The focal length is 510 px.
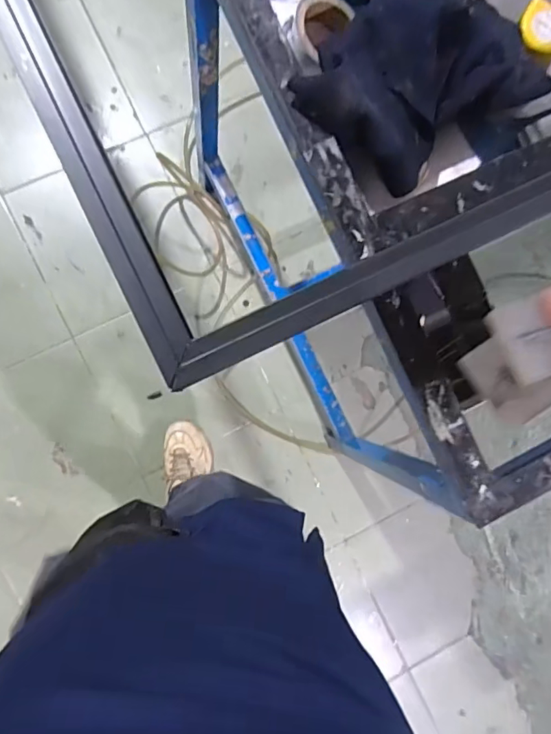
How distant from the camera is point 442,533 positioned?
54.98 inches

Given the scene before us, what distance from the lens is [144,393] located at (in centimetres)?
130.5

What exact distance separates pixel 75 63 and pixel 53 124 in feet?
3.542

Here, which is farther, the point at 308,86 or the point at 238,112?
the point at 238,112

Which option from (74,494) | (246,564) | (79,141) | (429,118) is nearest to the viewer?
(79,141)

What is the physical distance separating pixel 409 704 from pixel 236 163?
1.505 meters

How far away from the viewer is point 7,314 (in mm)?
1293

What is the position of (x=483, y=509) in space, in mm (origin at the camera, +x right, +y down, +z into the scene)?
(240, 165, 586)

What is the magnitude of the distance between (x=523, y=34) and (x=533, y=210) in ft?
1.236

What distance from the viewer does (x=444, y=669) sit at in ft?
4.511

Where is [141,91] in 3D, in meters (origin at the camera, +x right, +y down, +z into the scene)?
(-0.344, -0.709, 1.349)

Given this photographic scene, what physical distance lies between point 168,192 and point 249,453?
0.709 meters

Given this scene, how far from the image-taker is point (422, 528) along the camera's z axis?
4.574 feet

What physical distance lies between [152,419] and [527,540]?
1068 mm

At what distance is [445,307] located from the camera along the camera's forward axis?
2.306 feet

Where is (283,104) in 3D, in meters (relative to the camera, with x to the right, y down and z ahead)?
(0.009, -0.294, 0.585)

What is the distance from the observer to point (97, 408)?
1305 mm

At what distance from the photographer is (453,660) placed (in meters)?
1.377

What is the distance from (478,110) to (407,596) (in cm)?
121.1

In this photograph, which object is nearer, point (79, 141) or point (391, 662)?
point (79, 141)

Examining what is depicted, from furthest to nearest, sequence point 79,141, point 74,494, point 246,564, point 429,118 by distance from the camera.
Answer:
point 74,494
point 429,118
point 246,564
point 79,141

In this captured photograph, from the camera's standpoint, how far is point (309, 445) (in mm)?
1368

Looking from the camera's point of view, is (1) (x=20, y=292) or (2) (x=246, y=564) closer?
(2) (x=246, y=564)
